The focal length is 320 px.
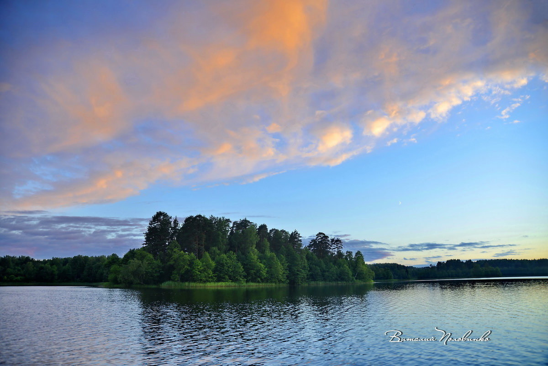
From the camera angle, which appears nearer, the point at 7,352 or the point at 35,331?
the point at 7,352

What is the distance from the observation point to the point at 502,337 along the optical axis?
123 feet

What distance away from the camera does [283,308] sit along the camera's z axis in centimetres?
6881

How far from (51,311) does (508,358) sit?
75.4m

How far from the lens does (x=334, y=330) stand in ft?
145

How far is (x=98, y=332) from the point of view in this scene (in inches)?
1684

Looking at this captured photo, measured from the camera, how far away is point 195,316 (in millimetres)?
56312

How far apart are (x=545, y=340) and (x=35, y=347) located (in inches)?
2210

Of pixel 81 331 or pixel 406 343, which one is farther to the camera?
pixel 81 331

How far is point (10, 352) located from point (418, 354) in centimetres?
4072

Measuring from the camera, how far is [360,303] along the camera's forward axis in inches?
3145

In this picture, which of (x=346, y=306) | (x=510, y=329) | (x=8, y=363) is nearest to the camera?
(x=8, y=363)

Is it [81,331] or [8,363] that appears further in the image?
[81,331]

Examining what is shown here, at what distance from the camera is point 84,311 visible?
63.9 m

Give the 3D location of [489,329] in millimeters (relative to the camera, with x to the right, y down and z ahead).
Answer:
(29056, 19678, 42719)

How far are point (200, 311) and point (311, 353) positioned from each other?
1408 inches

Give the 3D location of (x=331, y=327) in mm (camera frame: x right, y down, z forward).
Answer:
(8355, 21038, 46250)

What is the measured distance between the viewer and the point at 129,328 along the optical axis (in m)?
45.6

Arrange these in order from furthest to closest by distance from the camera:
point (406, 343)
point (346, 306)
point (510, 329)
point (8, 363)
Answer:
point (346, 306), point (510, 329), point (406, 343), point (8, 363)

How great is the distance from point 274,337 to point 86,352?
2069 centimetres

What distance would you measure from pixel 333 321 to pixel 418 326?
41.3 feet

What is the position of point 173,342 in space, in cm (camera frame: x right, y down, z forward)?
(-1163, 1855, 3681)

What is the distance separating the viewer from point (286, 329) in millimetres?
44781
